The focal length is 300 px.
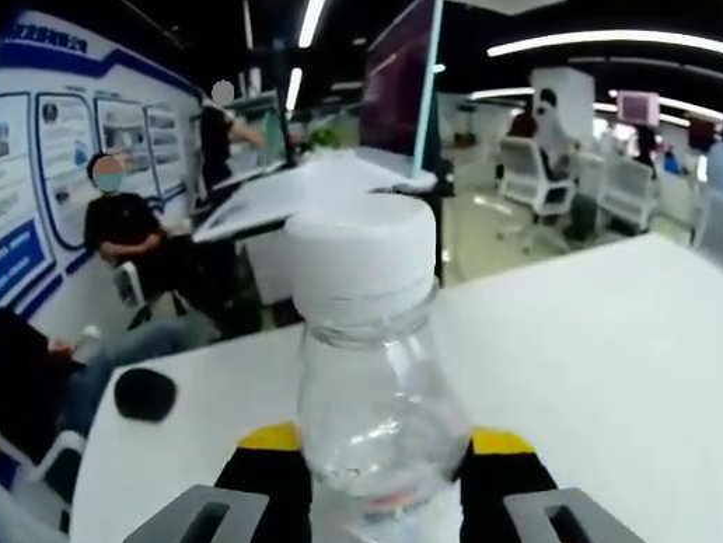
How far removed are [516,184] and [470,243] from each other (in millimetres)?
634

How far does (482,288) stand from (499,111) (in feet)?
16.136

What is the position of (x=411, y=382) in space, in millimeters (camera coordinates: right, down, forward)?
(12, 26, 67)

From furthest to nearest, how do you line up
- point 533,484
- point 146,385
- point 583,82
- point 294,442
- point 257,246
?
point 583,82 → point 257,246 → point 146,385 → point 294,442 → point 533,484

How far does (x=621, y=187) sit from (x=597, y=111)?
2.843 m

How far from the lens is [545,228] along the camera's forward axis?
225.3 cm

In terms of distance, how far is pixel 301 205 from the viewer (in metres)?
0.294

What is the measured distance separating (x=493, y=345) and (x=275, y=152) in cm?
124.5

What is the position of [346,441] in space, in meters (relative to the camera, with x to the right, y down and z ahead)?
(-0.004, 0.042, 0.066)

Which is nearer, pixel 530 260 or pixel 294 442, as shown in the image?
pixel 294 442

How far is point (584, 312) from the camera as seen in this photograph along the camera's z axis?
0.963 feet

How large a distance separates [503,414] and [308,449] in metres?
0.195

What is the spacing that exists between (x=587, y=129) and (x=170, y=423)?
528.3 centimetres

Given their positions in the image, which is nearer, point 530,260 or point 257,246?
point 257,246

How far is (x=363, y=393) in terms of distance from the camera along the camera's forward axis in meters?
0.065

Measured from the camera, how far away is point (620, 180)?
1628 mm

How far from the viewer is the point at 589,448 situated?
0.148 metres

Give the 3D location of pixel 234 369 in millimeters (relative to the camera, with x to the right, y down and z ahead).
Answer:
(-140, 104, 292)

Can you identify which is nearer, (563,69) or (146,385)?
(146,385)

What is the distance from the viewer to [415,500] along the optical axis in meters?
0.072

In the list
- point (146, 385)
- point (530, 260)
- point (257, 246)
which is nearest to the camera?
point (146, 385)

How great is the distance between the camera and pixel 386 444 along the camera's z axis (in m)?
0.066

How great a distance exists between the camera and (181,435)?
0.212 metres
